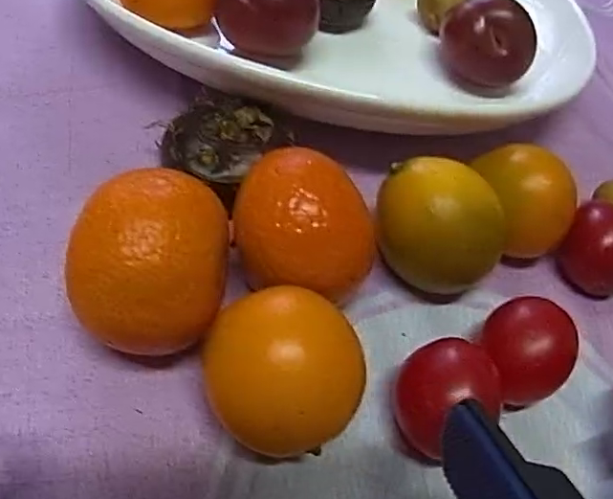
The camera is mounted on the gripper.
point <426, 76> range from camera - 23.8 centimeters
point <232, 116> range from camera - 17.8 centimeters
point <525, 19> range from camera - 21.7 centimeters
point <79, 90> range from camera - 20.1 centimeters
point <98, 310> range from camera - 12.4 centimeters
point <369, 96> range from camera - 17.2 centimeters
